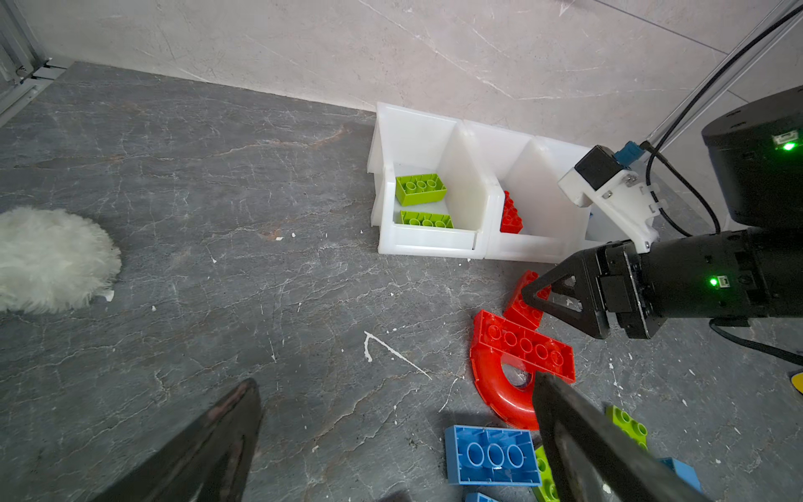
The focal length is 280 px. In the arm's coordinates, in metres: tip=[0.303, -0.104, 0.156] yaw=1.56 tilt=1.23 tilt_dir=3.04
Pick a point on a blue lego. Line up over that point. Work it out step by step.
Blue lego: at (489, 455)
Going straight down, the gripper lands at: (348, 465)
Error right in the picture ≈ 0.103 m
Error up in the picture ≈ 0.006 m
Picture right, in the arm's axes = (cos(yaw), sin(yaw)) = (cos(1.56), sin(1.56)) = (0.011, 1.000)
Picture up, in the arm's axes = (-sin(yaw), cos(yaw)) = (-1.000, 0.011)
Move = error right × picture right + error up × picture up = 0.103 × (0.011, 1.000) + 0.006 × (-1.000, 0.011) = (-0.005, 0.103) m
Goal = tip + move = (0.303, -0.104) + (-0.005, 0.103) = (0.298, -0.001) m
Distance to move = √((-0.005)² + 0.103²) = 0.103 m
Lined up to begin with (within 0.02 m)? 0.103 ≥ 0.02, so no
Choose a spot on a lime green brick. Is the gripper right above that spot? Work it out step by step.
Lime green brick: at (637, 426)
Going straight down, the gripper lands at: (348, 465)
Error right in the picture ≈ 0.262 m
Error up in the picture ≈ 0.030 m
Picture right, in the arm's axes = (cos(yaw), sin(yaw)) = (cos(1.56), sin(1.56)) = (0.011, 1.000)
Picture up, in the arm's axes = (-sin(yaw), cos(yaw)) = (-1.000, 0.011)
Move = error right × picture right + error up × picture up = 0.262 × (0.011, 1.000) + 0.030 × (-1.000, 0.011) = (-0.027, 0.262) m
Goal = tip + move = (0.303, -0.104) + (-0.027, 0.262) = (0.276, 0.158) m
Distance to move = √((-0.027)² + 0.262²) = 0.263 m
Lined up (within 0.02 m)? 0.263 ≥ 0.02, so no
